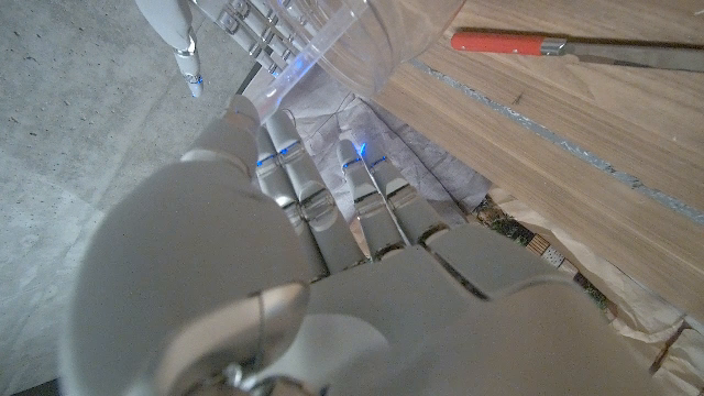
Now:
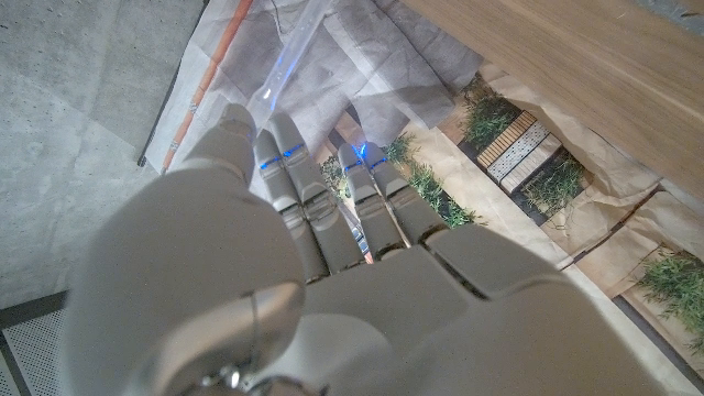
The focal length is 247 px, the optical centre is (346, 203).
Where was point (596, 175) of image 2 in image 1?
[619, 306]
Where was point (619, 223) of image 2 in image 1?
[655, 364]
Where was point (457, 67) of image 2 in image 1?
[466, 187]
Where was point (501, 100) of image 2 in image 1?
[512, 222]
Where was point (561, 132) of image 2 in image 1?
[575, 258]
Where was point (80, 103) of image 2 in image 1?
[89, 195]
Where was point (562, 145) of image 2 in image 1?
[579, 272]
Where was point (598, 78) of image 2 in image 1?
[614, 230]
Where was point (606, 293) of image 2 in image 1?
out of view
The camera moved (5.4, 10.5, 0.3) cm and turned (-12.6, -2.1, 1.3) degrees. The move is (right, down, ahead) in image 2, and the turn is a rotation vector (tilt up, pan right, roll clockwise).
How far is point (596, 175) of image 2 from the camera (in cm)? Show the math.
Same point in image 1: (619, 306)
Lens distortion: small, but non-square pixels can throw off triangulation
Depth ≈ 43.6 cm
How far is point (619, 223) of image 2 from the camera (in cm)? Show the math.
Same point in image 1: (655, 364)
Lens distortion: small, but non-square pixels can throw off triangulation
Depth ≈ 42.0 cm
